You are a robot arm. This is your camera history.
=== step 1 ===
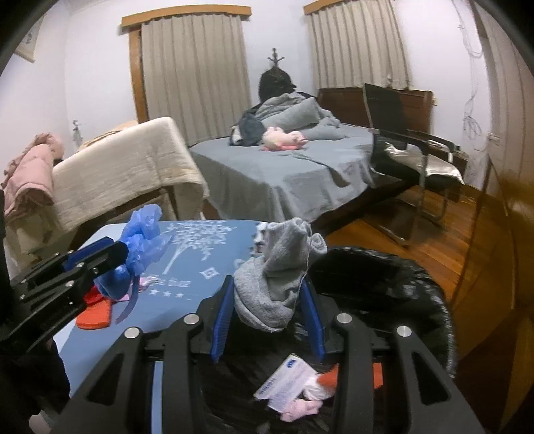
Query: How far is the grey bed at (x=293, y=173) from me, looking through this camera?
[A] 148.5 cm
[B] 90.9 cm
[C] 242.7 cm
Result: [B] 90.9 cm
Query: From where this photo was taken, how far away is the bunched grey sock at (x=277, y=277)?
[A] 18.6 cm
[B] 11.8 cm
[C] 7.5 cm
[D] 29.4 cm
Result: [B] 11.8 cm
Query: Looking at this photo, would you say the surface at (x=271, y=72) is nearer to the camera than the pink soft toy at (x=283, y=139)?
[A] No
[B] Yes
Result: [A] No
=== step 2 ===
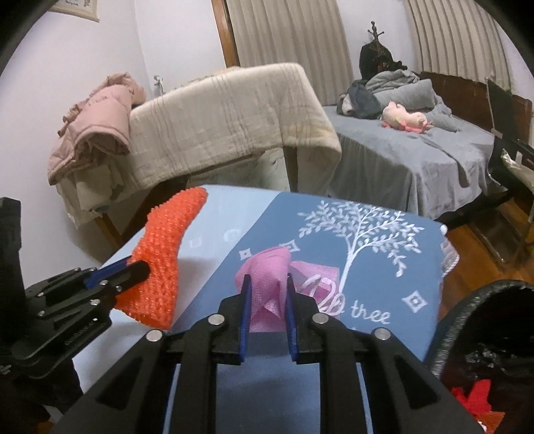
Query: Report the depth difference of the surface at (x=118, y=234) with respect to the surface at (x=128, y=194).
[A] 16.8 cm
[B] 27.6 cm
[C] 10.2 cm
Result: [A] 16.8 cm
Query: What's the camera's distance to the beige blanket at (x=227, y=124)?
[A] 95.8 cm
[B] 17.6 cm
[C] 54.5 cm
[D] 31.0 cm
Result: [C] 54.5 cm
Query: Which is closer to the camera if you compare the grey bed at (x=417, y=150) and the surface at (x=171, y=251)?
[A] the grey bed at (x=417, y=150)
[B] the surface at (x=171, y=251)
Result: [B] the surface at (x=171, y=251)
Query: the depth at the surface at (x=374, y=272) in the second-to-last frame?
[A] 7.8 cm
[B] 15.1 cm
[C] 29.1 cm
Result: [C] 29.1 cm
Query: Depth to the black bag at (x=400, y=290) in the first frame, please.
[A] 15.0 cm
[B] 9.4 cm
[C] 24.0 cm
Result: [C] 24.0 cm
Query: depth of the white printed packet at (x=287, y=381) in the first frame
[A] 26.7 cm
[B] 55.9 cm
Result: [A] 26.7 cm
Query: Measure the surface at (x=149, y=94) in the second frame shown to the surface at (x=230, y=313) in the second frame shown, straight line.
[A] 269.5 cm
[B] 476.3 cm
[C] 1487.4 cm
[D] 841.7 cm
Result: [A] 269.5 cm
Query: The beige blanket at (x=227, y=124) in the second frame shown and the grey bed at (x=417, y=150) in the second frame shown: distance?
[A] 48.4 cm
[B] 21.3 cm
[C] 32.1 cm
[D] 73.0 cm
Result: [D] 73.0 cm
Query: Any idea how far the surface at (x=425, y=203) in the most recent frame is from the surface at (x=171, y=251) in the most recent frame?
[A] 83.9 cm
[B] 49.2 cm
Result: [A] 83.9 cm
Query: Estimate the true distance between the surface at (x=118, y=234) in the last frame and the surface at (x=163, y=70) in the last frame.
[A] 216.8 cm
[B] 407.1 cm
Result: [A] 216.8 cm
